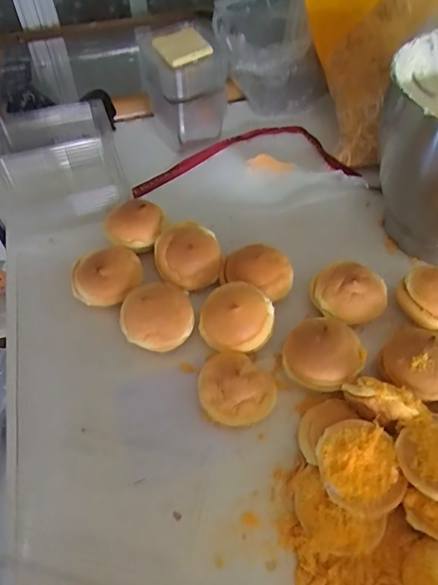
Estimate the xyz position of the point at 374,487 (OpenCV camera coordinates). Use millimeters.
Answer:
(137, 172, 400)

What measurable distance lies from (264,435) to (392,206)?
354 millimetres

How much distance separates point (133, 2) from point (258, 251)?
47.50 inches

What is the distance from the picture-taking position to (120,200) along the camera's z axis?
629 millimetres

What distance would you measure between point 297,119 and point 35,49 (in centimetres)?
93.3

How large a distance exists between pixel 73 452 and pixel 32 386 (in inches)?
3.52

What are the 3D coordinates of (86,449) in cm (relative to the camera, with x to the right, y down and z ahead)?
(-13.7, 16.2, 46.8)

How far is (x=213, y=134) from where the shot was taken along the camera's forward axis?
0.772 meters

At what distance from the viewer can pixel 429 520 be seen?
1.267 feet

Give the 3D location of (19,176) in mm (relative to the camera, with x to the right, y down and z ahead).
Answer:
(-305, -176, 690)

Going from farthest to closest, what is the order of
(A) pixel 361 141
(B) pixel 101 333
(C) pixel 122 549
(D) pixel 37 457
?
1. (A) pixel 361 141
2. (B) pixel 101 333
3. (D) pixel 37 457
4. (C) pixel 122 549

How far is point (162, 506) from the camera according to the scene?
432 mm

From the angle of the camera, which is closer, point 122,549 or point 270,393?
point 122,549

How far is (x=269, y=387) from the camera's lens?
48.6 centimetres

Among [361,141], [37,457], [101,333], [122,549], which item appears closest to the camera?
[122,549]

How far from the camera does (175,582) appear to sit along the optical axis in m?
0.394

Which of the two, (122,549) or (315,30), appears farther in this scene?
(315,30)

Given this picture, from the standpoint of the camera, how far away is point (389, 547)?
1.333 ft

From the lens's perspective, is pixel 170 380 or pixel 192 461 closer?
pixel 192 461

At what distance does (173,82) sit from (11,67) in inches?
22.25

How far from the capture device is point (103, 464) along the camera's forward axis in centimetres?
45.7

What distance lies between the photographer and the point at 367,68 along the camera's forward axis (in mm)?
675

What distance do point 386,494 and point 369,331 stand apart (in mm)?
205
